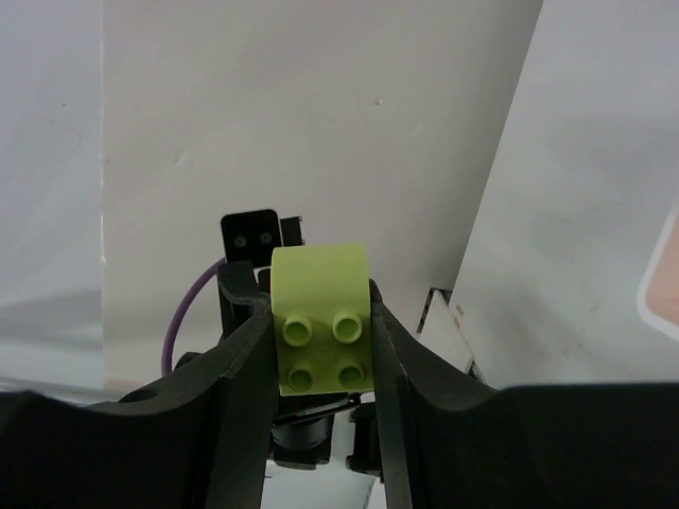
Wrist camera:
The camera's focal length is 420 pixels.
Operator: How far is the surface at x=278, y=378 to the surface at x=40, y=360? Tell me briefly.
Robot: Looks like 32.5 in.
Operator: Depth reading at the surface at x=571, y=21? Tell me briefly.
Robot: 17.1 in from the camera.
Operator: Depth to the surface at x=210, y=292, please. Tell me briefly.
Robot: Roughly 26.7 in from the viewpoint.
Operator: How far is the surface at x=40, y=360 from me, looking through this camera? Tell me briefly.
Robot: 29.6 in or so.
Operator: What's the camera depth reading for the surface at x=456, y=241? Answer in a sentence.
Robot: I'd say 27.5 in.
